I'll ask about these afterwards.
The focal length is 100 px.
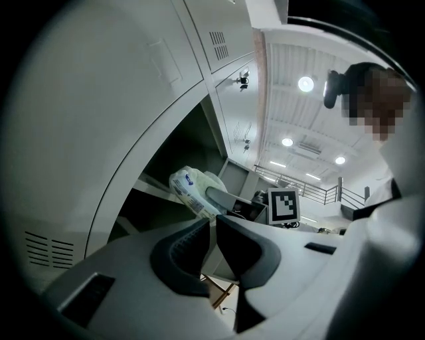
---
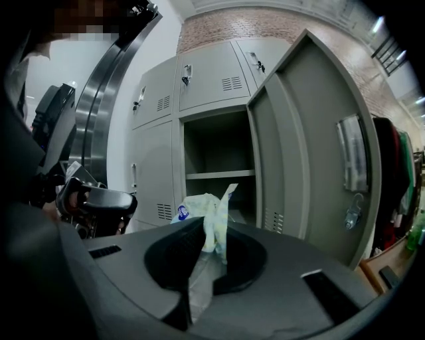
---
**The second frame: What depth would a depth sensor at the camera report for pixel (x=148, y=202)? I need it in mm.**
About 373 mm.

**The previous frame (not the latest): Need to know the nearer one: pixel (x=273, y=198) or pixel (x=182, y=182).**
Pixel (x=273, y=198) sits closer.

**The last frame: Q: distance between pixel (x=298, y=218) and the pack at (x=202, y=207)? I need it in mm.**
About 172 mm, straight-line.

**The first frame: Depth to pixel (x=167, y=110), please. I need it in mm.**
Maybe 123 mm.

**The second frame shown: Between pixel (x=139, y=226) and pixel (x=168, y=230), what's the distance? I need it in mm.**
Close to 510 mm.

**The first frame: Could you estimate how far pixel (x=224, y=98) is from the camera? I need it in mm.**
Looks like 228 mm.

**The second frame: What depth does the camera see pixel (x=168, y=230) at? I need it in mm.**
The camera is 70 mm from pixel (x=168, y=230).

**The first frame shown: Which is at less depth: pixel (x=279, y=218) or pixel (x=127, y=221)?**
Pixel (x=279, y=218).

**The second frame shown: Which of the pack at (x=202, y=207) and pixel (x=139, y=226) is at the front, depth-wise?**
The pack at (x=202, y=207) is closer.

